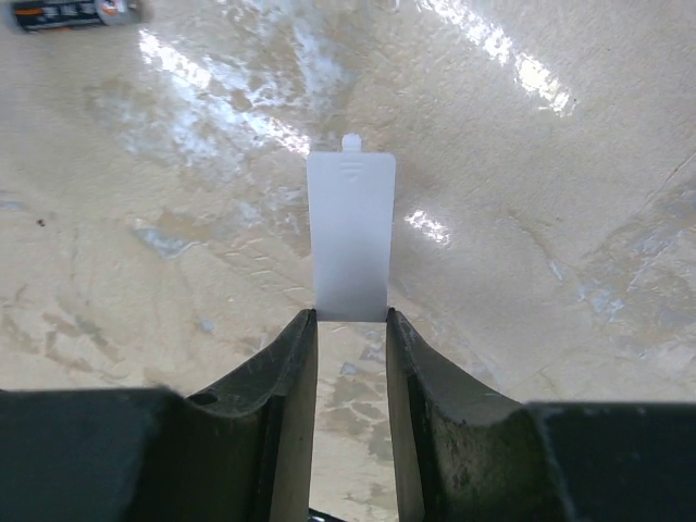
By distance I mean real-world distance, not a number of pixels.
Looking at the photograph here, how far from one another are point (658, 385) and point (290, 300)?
7.89 inches

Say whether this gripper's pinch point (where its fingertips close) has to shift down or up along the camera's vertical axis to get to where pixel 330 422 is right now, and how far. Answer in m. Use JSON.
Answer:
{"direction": "down", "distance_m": 0.071}

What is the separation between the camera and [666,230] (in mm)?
181

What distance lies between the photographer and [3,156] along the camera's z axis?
0.169 m

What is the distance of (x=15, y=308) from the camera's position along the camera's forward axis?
0.208m

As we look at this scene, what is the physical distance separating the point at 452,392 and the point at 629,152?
0.141 m

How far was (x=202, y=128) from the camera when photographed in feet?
0.534

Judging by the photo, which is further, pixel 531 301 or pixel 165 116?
pixel 531 301

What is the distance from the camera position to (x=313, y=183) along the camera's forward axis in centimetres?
11.4

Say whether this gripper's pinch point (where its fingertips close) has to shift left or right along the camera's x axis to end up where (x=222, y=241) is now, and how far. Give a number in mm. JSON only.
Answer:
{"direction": "left", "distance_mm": 58}

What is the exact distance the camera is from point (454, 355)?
218 mm

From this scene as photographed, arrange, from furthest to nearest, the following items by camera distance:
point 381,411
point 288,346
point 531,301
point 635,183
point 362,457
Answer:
point 362,457 > point 381,411 > point 531,301 > point 635,183 > point 288,346

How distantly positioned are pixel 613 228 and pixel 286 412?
0.168 meters

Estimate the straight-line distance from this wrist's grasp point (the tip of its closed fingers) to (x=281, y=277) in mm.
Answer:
59

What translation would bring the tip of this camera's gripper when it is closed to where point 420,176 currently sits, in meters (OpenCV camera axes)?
(0.027, -0.054, 0.022)

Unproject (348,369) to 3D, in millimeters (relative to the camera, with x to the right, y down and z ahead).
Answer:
(-4, 53, 224)

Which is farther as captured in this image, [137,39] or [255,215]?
[255,215]

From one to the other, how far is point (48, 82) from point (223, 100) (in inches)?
2.53

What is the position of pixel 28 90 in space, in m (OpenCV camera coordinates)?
(-0.122, -0.066, 0.157)

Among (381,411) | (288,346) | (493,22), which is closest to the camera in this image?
(288,346)

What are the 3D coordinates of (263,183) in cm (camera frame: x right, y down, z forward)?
(-3.8, -3.4, 17.4)

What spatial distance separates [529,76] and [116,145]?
0.158 meters

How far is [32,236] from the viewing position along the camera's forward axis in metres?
0.188

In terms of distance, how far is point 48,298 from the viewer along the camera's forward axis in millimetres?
205

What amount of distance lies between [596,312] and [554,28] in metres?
0.128

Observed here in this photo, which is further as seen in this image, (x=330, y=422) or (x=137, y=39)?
(x=330, y=422)

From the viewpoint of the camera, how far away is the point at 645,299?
199 mm
